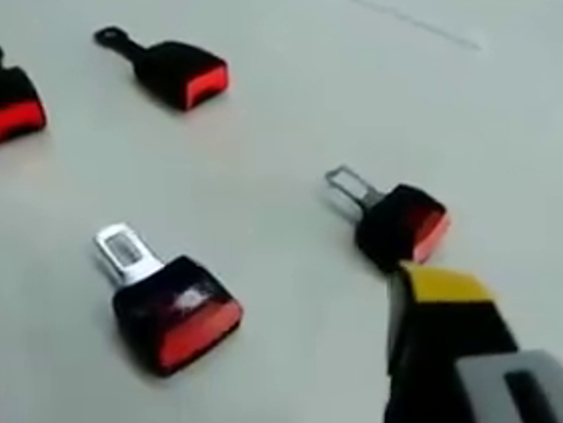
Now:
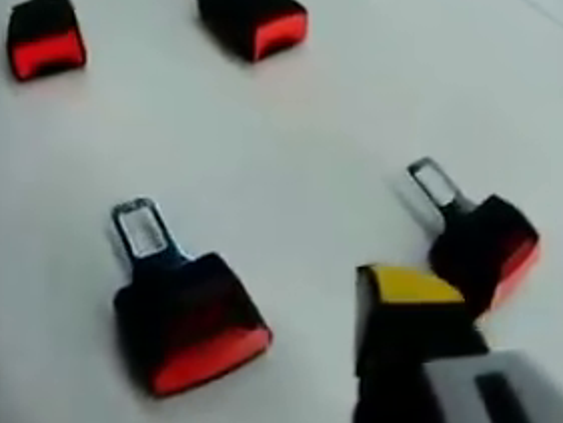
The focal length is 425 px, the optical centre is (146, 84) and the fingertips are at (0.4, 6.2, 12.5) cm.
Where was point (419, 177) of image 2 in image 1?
[336, 181]
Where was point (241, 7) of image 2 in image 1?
[171, 66]
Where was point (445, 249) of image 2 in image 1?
[364, 231]
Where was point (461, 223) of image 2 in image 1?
[374, 209]
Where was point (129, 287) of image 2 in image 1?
[121, 291]
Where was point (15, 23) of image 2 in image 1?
out of view
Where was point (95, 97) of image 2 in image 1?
[58, 153]
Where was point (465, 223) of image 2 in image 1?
[377, 209]
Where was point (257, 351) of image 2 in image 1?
[234, 325]
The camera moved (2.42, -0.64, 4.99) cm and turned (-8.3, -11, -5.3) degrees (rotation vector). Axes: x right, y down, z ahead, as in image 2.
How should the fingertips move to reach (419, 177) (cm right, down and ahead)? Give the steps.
In image 1: (336, 181)
Lens distortion: too large to triangulate
Depth: about 18.9 cm
Right of the camera: about 14.6 cm
Down from the camera: about 5.0 cm
Offset = (right, down, depth) - fingertips = (14.6, 5.0, 18.9) - (0.4, 6.2, 12.5) = (14.2, -1.2, 6.4) cm
Is that point where the fingertips would close? no
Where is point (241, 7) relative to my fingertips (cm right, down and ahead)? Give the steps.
In image 1: (171, 66)
Lens distortion: too large to triangulate
Depth: about 27.1 cm
Right of the camera: about 6.2 cm
Down from the camera: about -5.1 cm
Offset = (right, down, depth) - fingertips = (6.2, -5.1, 27.1) - (0.4, 6.2, 12.5) = (5.8, -11.3, 14.6) cm
Is that point where the fingertips would close? no
